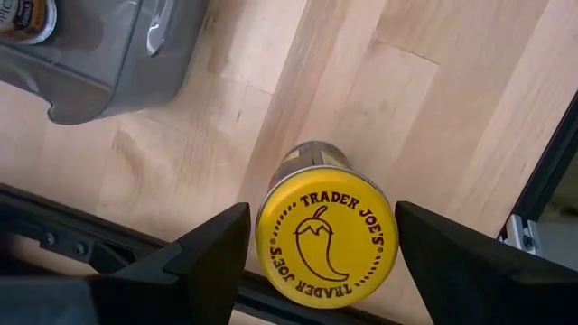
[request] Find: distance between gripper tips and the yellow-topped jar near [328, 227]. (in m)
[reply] 0.015 m
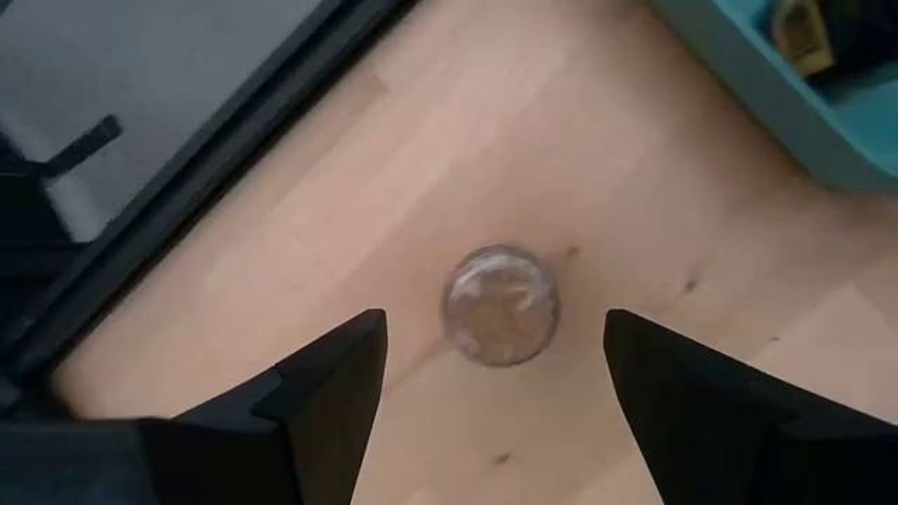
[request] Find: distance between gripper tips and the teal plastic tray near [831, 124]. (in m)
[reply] 0.127 m
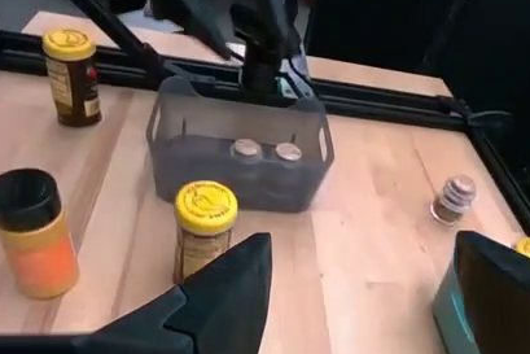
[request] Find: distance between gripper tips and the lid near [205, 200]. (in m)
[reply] 0.245 m
